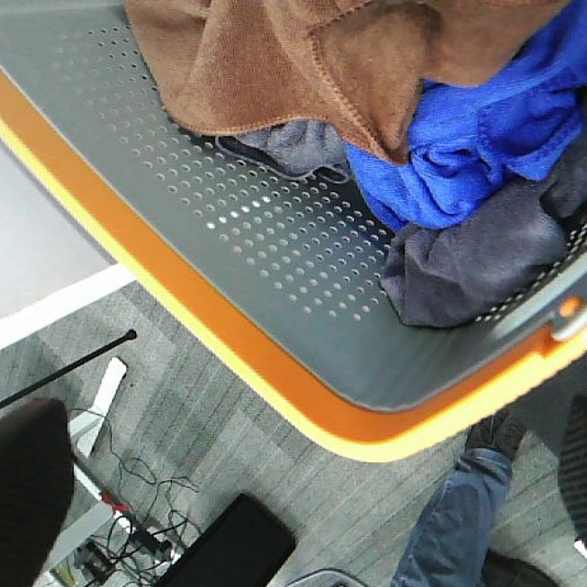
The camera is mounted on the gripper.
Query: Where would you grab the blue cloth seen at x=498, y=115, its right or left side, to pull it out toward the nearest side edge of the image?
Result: Right
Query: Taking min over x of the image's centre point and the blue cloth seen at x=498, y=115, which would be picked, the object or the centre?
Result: The centre
